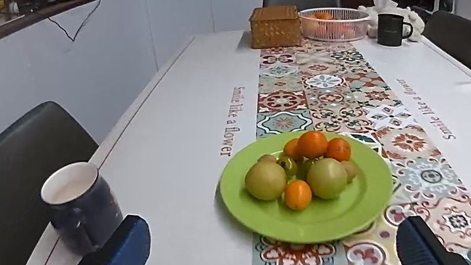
Operator: After a quarter turn clockwise, is the dark blue mug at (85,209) below or above the green fruit at (328,176)?
(a) below (b) above
Robot: b
Operator: Would someone who claims the dark blue mug lies left of the image centre be mistaken?
(a) yes (b) no
Robot: b
